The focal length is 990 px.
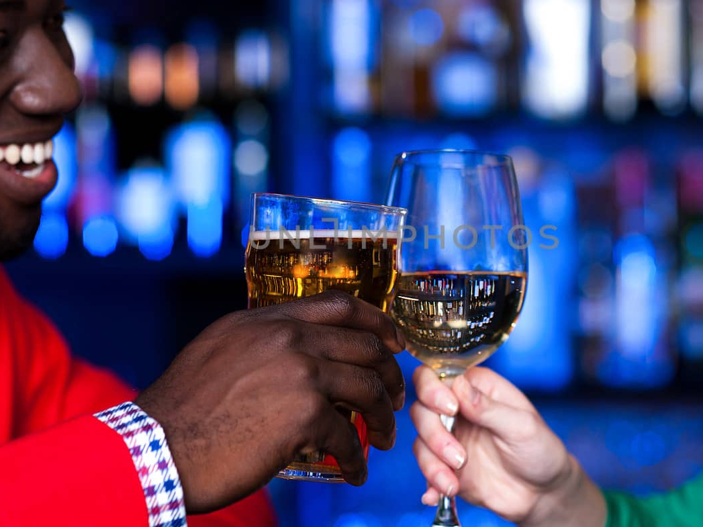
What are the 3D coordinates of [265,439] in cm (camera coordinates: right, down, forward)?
(-7, 14, 81)

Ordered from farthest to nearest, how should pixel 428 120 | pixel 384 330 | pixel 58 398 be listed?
pixel 428 120 > pixel 58 398 > pixel 384 330

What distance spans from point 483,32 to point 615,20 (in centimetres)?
34

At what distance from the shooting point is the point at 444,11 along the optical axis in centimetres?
273

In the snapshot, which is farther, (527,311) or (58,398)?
(527,311)

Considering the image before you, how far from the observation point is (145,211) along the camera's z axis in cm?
268

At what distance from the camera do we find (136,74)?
277 cm

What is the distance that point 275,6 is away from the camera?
2.53m

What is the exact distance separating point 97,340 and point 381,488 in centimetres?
98

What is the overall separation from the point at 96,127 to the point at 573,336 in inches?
55.3

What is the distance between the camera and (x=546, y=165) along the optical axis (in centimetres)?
263

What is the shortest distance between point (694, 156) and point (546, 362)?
0.66 meters

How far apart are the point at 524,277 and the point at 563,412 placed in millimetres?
1613

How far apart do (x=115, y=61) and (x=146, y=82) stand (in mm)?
116

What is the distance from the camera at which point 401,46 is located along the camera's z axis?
2619 mm

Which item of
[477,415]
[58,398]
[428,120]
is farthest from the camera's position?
[428,120]

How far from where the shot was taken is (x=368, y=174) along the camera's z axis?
8.77 feet

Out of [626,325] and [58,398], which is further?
[626,325]

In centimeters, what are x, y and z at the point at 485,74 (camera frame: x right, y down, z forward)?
(35, -49, 254)

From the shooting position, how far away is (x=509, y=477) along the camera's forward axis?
1.18 metres

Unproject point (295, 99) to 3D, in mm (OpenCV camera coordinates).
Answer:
(-140, -409, 2446)

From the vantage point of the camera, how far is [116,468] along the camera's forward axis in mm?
785

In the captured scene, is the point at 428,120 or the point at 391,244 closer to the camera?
the point at 391,244
